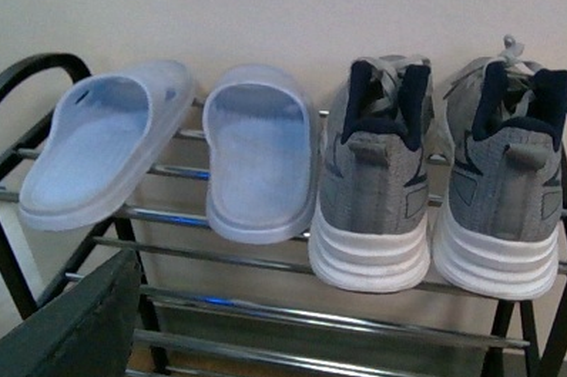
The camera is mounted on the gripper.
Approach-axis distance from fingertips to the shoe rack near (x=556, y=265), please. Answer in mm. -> The shoe rack near (x=556, y=265): 188 mm.
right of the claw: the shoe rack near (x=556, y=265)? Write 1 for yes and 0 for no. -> 1
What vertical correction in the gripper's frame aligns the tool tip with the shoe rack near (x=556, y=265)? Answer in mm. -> Go 169 mm down.
